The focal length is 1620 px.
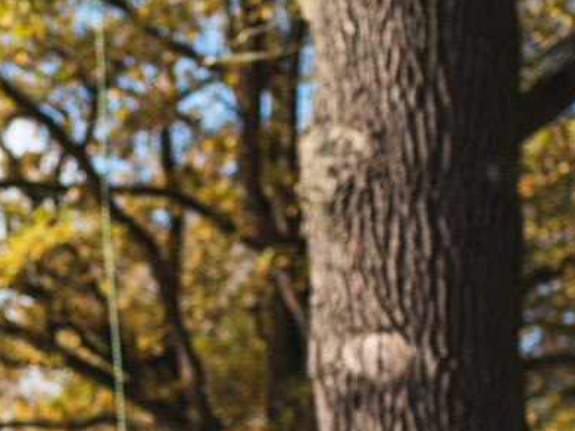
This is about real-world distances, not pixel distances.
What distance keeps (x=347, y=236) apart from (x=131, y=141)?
4.67 metres

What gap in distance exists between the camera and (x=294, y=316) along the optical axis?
360 inches

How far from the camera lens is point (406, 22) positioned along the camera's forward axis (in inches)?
181

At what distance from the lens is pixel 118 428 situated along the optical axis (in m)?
9.80

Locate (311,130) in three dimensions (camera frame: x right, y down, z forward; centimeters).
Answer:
(6, -25, 477)

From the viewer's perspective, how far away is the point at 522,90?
5.60 m

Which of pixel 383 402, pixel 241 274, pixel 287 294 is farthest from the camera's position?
pixel 241 274

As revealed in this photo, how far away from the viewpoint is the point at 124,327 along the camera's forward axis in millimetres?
9819

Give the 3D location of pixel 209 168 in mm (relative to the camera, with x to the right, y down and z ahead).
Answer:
(-462, -273, 9422)

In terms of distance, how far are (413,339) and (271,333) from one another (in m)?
5.62

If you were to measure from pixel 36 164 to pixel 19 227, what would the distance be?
48 centimetres

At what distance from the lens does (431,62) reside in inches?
181

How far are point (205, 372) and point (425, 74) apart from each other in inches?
214

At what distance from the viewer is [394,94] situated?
4.57 m

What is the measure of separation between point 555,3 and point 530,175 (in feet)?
3.72

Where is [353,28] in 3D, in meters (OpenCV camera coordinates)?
(0.18, -0.53, 4.67)

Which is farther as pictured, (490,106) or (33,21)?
(33,21)

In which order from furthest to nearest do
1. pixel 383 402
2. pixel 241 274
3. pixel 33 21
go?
pixel 241 274 → pixel 33 21 → pixel 383 402

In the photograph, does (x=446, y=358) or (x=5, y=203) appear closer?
(x=446, y=358)

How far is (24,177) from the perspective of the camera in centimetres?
844

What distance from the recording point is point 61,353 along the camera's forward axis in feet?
29.3

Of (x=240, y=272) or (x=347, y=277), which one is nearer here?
(x=347, y=277)

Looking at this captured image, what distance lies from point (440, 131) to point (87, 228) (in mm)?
4228
